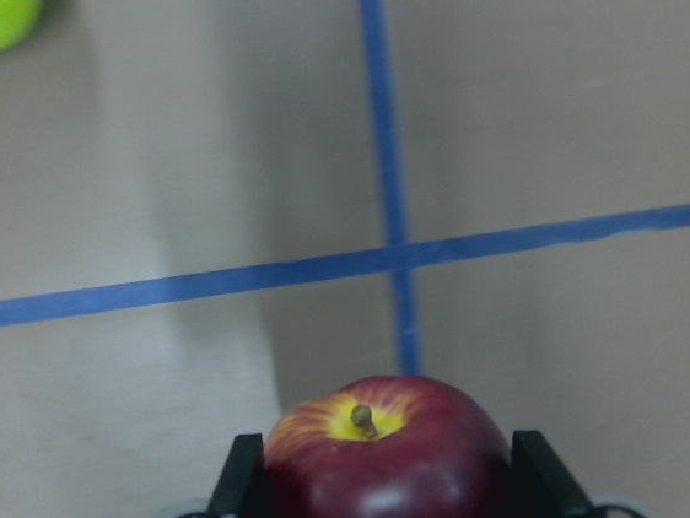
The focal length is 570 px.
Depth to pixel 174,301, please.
9.0 inches
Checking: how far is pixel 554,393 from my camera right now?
10.0 inches
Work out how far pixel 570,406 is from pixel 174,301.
7.0 inches
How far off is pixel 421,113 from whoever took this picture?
9.4 inches
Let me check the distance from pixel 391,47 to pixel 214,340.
5.5 inches
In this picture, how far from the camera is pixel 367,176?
9.3 inches
